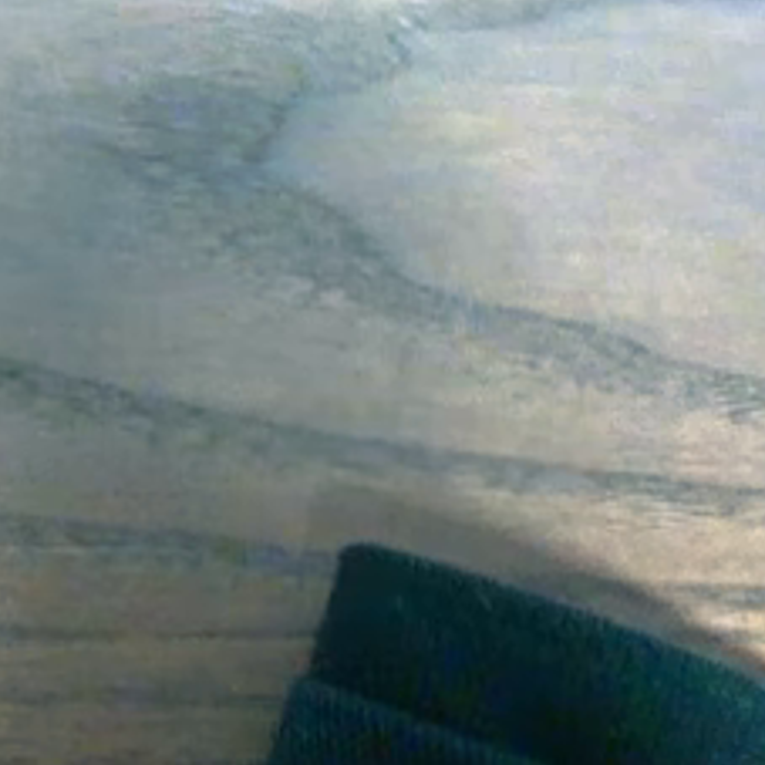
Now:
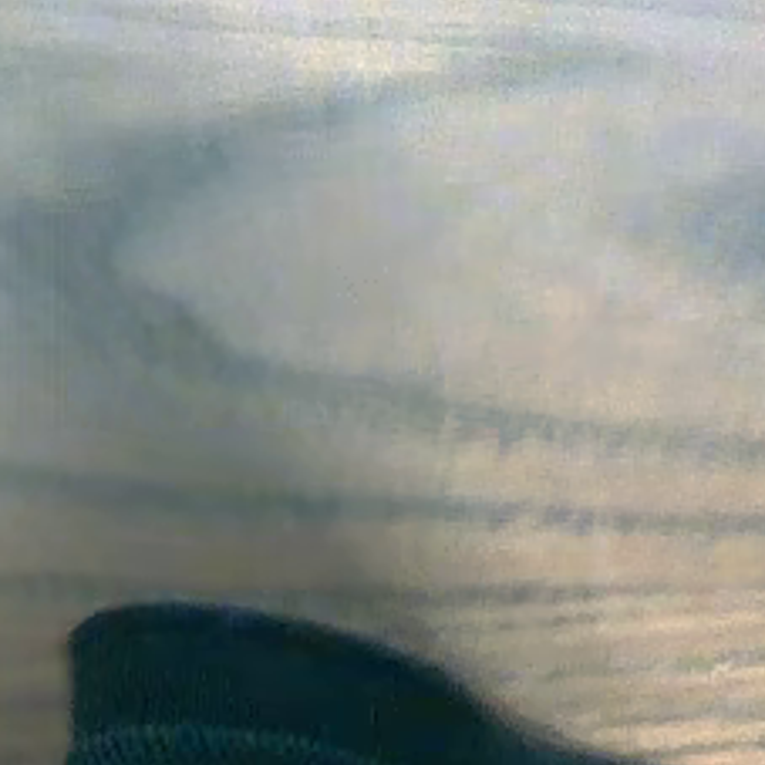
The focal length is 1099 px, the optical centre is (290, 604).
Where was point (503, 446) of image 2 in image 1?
[736, 417]
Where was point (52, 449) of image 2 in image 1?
[190, 378]
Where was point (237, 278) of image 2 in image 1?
[418, 191]
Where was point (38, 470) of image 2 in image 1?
[173, 402]
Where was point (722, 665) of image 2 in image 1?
out of view
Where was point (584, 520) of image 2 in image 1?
out of view
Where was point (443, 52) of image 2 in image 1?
out of view
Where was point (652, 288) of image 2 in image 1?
out of view
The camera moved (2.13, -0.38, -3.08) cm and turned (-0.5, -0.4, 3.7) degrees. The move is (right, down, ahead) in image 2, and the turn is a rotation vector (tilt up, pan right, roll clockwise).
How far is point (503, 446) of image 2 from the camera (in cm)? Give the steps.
In image 1: (736, 417)
Lens distortion: small
Without the rotation = (736, 417) rotated by (0.5, 0.4, -3.7) degrees = (732, 378)
Disparity in x = 732 − 503 = 229 px
Pixels from centre = 732 − 290 = 442 px
Depth = (focal length × move right − pixels from centre × move ahead) / disparity = (1099 × 2.13 − 442 × (-3.08)) / 229 = (2340.87 − (-1361.36)) / 229 = 3702.23 / 229 = 16.2 cm
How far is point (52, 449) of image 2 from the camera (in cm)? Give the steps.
In image 1: (190, 378)
Lens distortion: small
Without the rotation = (190, 378) rotated by (0.5, 0.4, -3.7) degrees = (183, 375)
Disparity in x = 183 − 52 = 131 px
Pixels from centre = 183 − 290 = -107 px
Depth = (focal length × move right − pixels from centre × move ahead) / disparity = (1099 × 2.13 − (-107) × (-3.08)) / 131 = (2340.87 − 329.56) / 131 = 2011.31 / 131 = 15.4 cm
